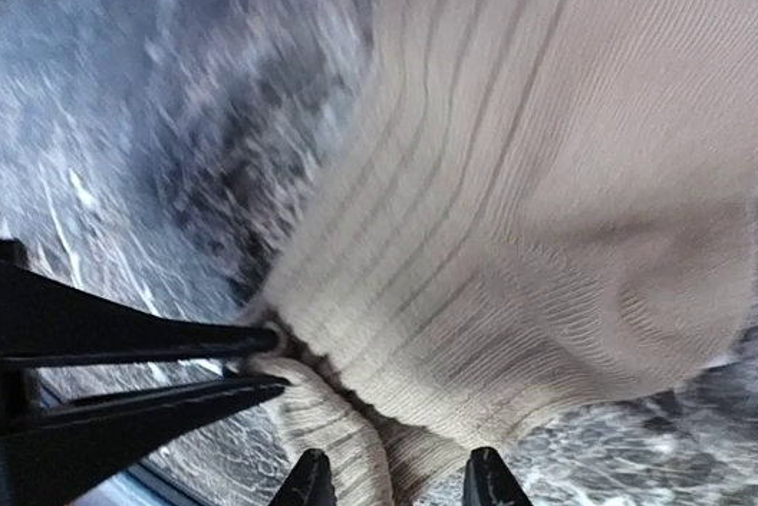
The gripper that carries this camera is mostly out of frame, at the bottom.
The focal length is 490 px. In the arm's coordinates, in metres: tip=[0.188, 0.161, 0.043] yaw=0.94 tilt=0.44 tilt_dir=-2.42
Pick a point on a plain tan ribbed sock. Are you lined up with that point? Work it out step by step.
Plain tan ribbed sock: pixel (529, 243)
Going straight down, the gripper lands at: (438, 428)
Error right in the picture ≈ 0.016 m
Error up in the picture ≈ 0.050 m
Picture right, in the arm's axes = (cos(yaw), sin(yaw)) = (cos(0.94), sin(0.94)) = (0.590, 0.808)
Picture up, in the arm's axes = (-sin(yaw), cos(yaw)) = (-0.808, 0.590)
Move = error right × picture right + error up × picture up = 0.016 × (0.590, 0.808) + 0.050 × (-0.808, 0.590) = (-0.031, 0.042) m
New position = tip + move = (0.188, 0.161) + (-0.031, 0.042) = (0.157, 0.203) m
Length of the move = √((-0.031)² + 0.042²) = 0.052 m
Lined up (within 0.02 m)? 0.052 ≥ 0.02, so no
